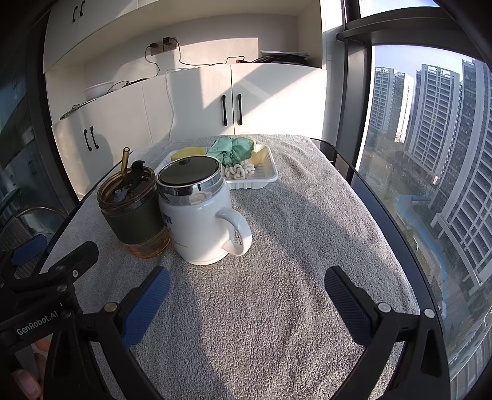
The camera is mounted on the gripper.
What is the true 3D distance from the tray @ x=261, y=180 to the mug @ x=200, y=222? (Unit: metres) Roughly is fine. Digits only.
0.18
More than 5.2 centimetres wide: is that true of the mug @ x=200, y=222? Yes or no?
yes
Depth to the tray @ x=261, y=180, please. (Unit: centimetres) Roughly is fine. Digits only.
34
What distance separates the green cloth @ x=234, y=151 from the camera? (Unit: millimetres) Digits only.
377
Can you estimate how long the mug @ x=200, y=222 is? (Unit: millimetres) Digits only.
139
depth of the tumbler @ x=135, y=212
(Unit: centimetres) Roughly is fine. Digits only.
19
